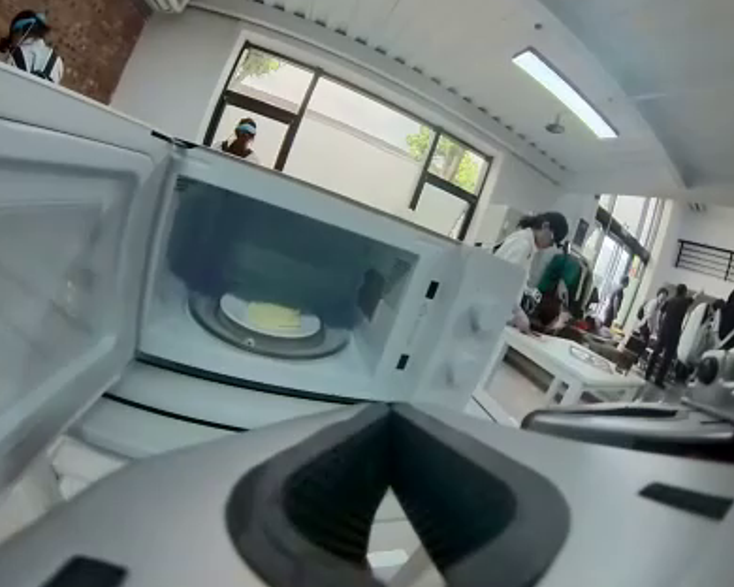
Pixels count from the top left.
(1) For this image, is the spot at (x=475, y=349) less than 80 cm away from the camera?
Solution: yes
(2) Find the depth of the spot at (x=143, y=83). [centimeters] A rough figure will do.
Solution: 191
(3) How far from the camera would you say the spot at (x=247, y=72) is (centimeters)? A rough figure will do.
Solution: 229
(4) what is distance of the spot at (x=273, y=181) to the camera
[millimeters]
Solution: 251
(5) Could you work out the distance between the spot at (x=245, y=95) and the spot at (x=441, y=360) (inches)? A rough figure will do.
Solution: 126
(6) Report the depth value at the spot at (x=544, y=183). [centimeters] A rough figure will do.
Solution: 320
